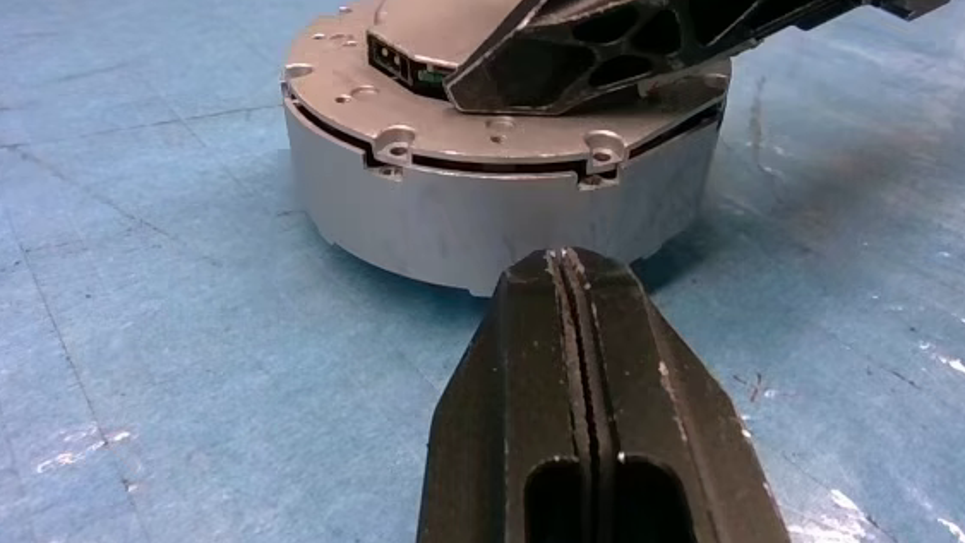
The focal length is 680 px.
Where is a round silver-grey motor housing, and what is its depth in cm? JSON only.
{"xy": [441, 194], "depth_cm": 11.4}
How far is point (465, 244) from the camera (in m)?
0.12
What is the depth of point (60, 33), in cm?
23.7
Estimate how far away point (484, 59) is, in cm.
11.8
